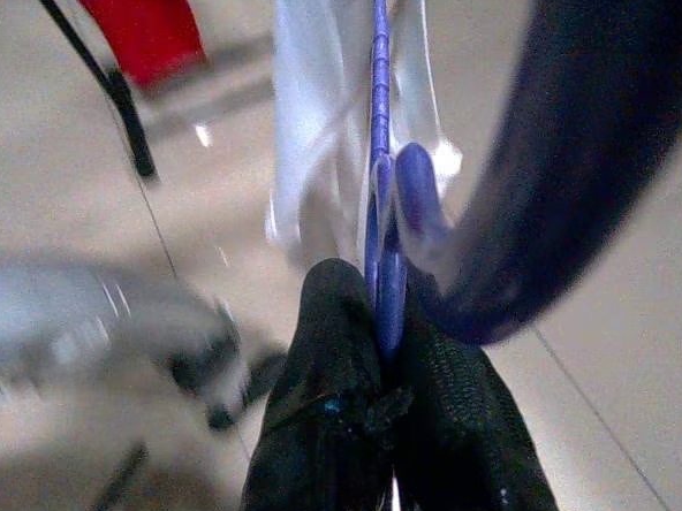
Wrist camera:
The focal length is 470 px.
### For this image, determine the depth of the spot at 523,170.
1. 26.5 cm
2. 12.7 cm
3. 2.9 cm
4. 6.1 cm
4

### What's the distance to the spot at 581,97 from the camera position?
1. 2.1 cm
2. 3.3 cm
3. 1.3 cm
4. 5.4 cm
4

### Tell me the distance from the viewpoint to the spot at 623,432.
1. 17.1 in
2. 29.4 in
2

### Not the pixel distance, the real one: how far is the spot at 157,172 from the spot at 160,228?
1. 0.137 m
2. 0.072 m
1

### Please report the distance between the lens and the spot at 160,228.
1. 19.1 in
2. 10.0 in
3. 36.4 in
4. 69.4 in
3

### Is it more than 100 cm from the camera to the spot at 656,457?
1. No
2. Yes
1

